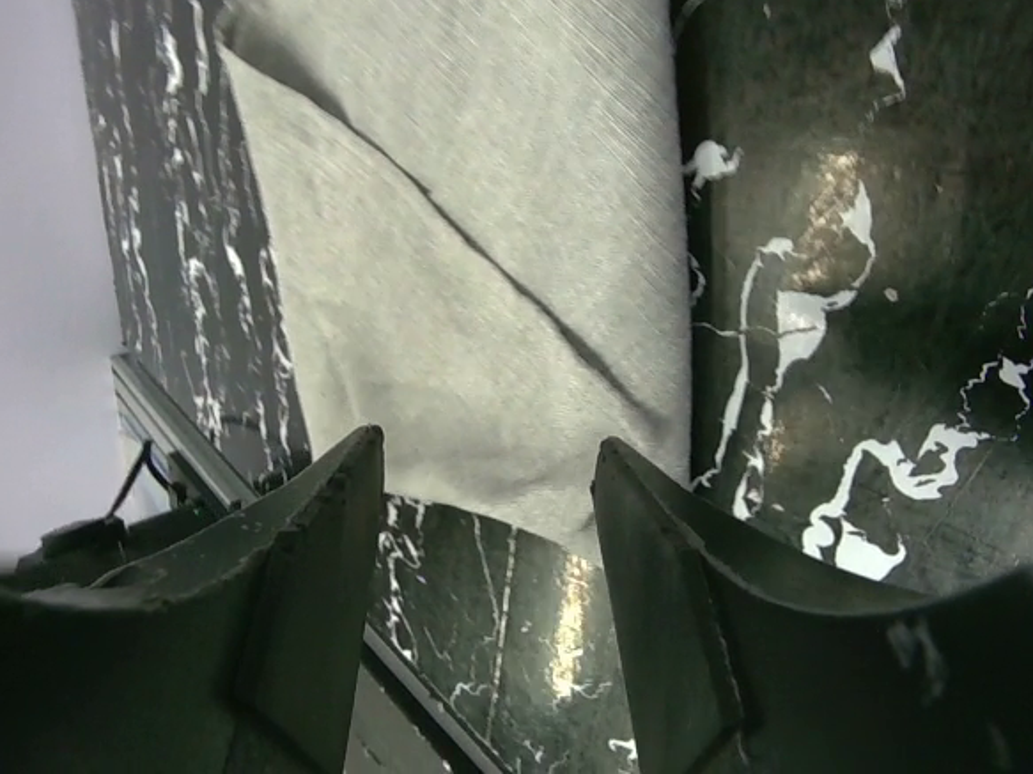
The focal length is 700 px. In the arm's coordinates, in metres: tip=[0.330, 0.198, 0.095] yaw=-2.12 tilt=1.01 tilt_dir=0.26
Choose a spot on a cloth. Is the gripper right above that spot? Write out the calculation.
Cloth: at (456, 87)
Going straight down, the gripper lands at: (677, 382)
Gap right in the image ≈ -0.100 m
Gap up in the image ≈ 0.089 m
Image right, in the arm's axes = (cos(yaw), sin(yaw)) = (cos(-2.12), sin(-2.12)) = (-0.522, -0.853)
Image up, in the arm's axes = (-sin(yaw), cos(yaw)) = (0.853, -0.522)
Move = gap right × image right + gap up × image up = -0.100 × (-0.522, -0.853) + 0.089 × (0.853, -0.522) = (0.128, 0.039) m
Target = tip + move = (0.330, 0.198) + (0.128, 0.039) = (0.458, 0.237) m
Distance to move = √(0.128² + 0.039²) = 0.134 m
Lined up (within 0.02 m)? 0.134 ≥ 0.02, so no
